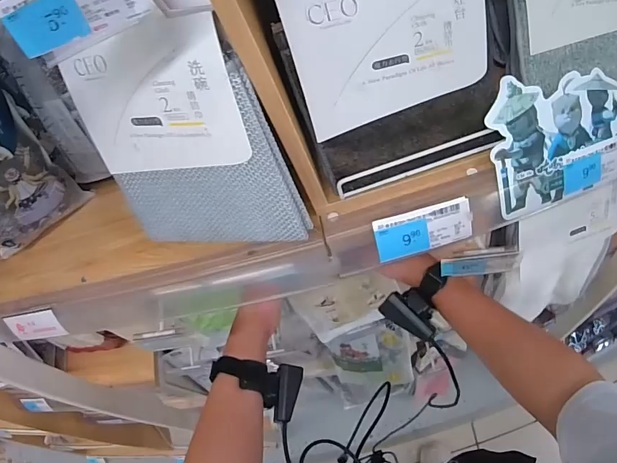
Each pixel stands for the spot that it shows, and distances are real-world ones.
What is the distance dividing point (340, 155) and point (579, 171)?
0.218 meters

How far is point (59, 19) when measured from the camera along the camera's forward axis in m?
0.176

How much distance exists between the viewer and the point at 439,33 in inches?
10.69

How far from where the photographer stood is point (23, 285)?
1.394 feet

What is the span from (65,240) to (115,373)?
40.1 centimetres

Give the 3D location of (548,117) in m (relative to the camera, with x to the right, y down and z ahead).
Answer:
(0.200, -0.087, 0.316)

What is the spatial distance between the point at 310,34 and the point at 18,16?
177 millimetres

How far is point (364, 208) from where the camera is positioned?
0.372m

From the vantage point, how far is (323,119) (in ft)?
1.026

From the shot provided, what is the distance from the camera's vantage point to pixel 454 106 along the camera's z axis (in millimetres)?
318

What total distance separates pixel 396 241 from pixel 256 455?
0.842ft

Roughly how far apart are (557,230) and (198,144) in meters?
0.437

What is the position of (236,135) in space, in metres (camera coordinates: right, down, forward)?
(-0.045, -0.059, 0.266)

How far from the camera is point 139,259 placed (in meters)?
0.401

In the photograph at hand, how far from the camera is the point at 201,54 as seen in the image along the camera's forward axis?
0.231 meters

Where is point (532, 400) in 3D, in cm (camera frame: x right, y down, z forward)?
(23.0, 17.9, 38.9)

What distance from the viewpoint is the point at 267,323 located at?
0.504m

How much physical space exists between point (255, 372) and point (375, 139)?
0.289 meters
